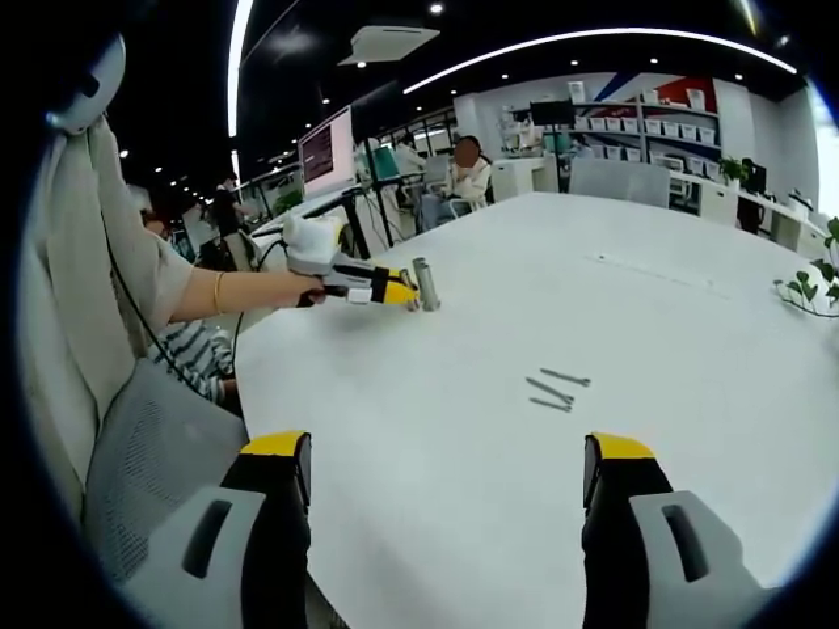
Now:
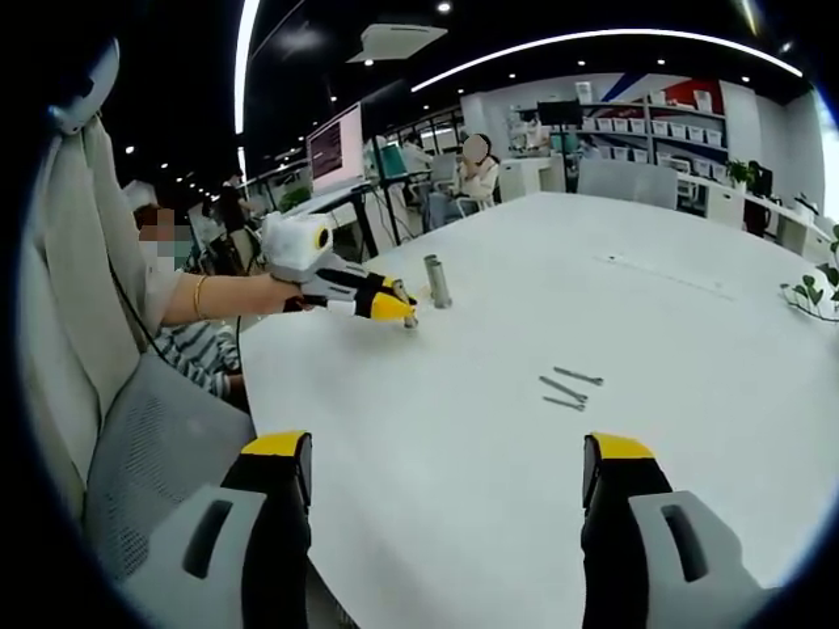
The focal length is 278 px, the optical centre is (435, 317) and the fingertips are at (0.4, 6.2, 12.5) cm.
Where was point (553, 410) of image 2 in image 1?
[539, 411]
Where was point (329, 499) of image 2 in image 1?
[328, 500]
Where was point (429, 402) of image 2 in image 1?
[420, 402]
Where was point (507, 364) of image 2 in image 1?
[496, 365]
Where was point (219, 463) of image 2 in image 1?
[215, 466]
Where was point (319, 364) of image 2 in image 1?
[315, 364]
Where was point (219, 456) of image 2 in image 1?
[214, 460]
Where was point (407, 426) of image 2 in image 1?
[398, 425]
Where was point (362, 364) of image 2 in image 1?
[357, 363]
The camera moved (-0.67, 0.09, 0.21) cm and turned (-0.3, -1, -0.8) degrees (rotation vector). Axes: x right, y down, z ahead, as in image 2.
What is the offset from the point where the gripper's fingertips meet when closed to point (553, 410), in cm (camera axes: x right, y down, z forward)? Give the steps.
Same point in image 1: (539, 411)
Lens distortion: small
Corrected for the turn = (539, 411) rotated by (0.3, 1, 0.8) degrees = (543, 411)
Shift in x = 543 - 553 = -10 px
Pixels from centre = 543 - 435 = 108 px
Depth = (focal length * move right - pixels from centre * move ahead) / shift = (278 * (-0.67) - 108 * 0.21) / (-10) = (-186.26 - 22.68) / (-10) = -208.94 / (-10) = 20.9 cm
Right of the camera: about 9.8 cm
Down from the camera: about 7.7 cm
Offset = (right, down, depth) - fingertips = (9.8, 7.7, 20.9) - (0.4, 6.2, 12.5) = (9.4, 1.5, 8.4) cm
Between the fingers? no
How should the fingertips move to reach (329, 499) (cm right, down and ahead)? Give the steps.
Same point in image 1: (328, 500)
Lens distortion: too large to triangulate
Depth: about 18.1 cm
Right of the camera: about -8.8 cm
Down from the camera: about 15.1 cm
Offset = (right, down, depth) - fingertips = (-8.8, 15.1, 18.1) - (0.4, 6.2, 12.5) = (-9.2, 8.9, 5.6) cm
Between the fingers? no
